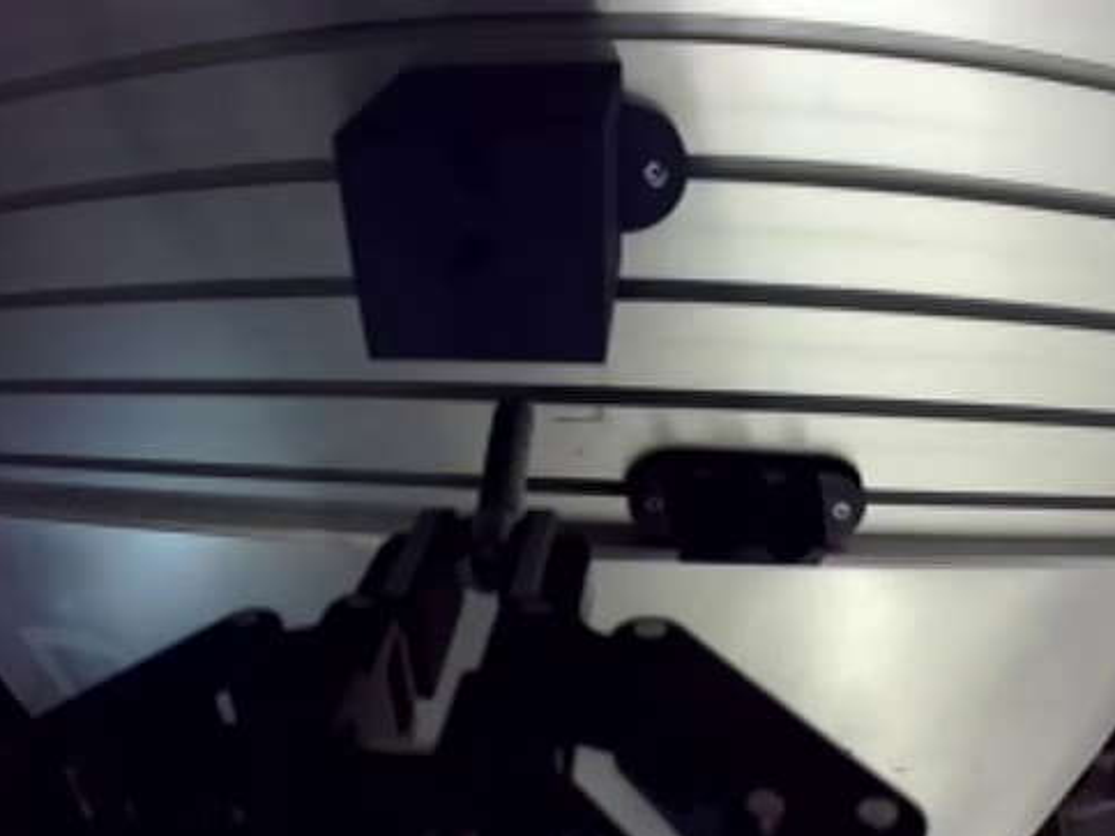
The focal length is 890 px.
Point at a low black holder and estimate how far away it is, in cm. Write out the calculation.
Position in the image: (742, 498)
Edge pixels: (627, 501), (864, 511)
Size in the image = √((864 − 627)² + (511 − 501)²) = 237 px
Real size ≈ 10.4 cm
Distance = focal length × real size / size in the image = 890 × 10.4 / 237 = 39.1 cm
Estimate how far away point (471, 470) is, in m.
0.386
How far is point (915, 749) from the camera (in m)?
0.502
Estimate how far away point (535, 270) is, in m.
0.243
